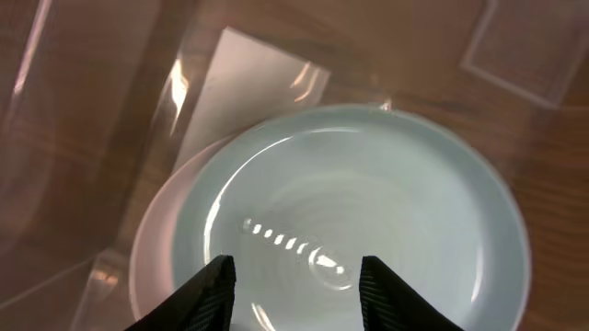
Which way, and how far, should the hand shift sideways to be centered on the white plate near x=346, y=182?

The lateral shift required before the jaws line up with the white plate near x=346, y=182 is 0.035 meters to the right.

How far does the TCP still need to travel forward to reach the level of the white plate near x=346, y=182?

The axial distance from the jaws to the white plate near x=346, y=182 is 0.099 meters.

